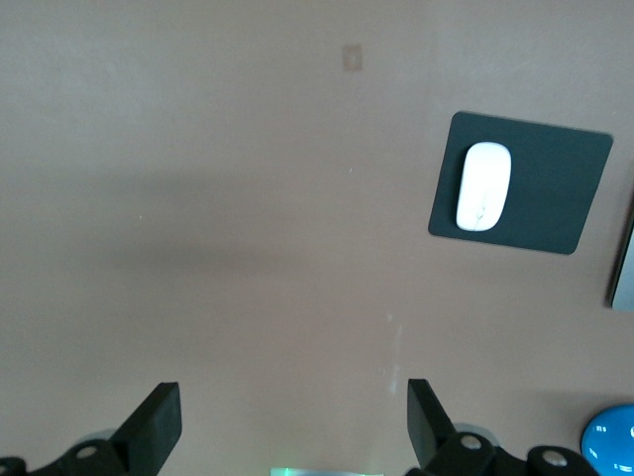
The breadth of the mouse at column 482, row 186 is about 2 in.
